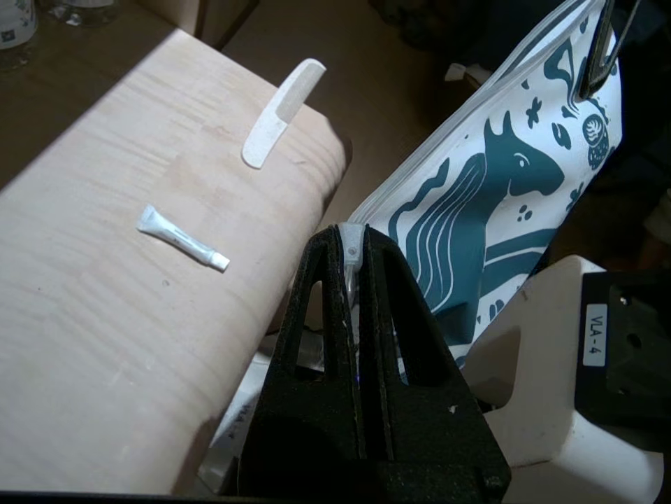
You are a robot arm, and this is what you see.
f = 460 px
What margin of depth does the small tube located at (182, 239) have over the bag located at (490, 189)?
Approximately 14.0 cm
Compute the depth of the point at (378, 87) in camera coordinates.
Approximately 173.0 cm
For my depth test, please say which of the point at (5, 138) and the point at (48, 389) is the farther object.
The point at (5, 138)
